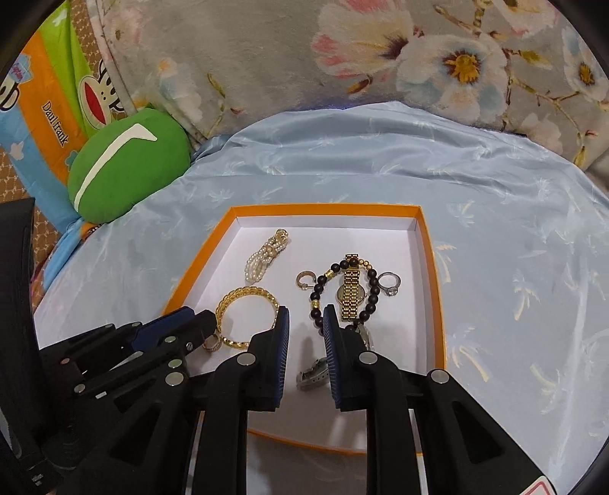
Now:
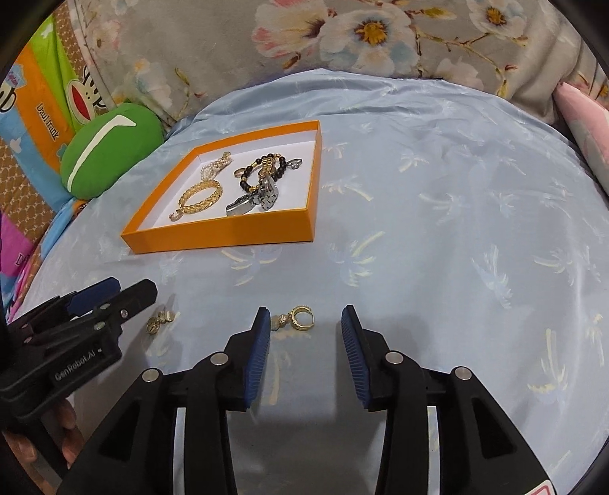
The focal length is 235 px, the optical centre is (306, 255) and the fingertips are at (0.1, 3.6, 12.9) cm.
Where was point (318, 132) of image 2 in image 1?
[420, 227]
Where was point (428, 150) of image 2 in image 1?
[537, 274]
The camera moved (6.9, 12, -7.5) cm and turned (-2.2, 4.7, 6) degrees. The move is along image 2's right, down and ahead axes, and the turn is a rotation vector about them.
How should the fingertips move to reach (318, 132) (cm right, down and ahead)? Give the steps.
In image 1: (420, 227)
Lens distortion: too large to triangulate
Depth by eye ≈ 26.8 cm
Right of the camera ≈ 1.6 cm
Down from the camera ≈ -15.6 cm
From the fingertips = (right, down, depth) - fingertips = (1.6, -15.6, 26.8) - (0.1, 3.6, 12.9) = (1.5, -19.2, 13.9) cm
Between the fingers? no
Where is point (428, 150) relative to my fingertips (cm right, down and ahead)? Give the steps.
In image 1: (537, 274)
Lens distortion: too large to triangulate
Depth by eye ≈ 24.2 cm
Right of the camera ≈ 15.1 cm
Down from the camera ≈ -13.0 cm
From the fingertips = (right, down, depth) - fingertips = (15.1, -13.0, 24.2) - (0.1, 3.6, 12.9) = (15.0, -16.6, 11.3) cm
Between the fingers? no
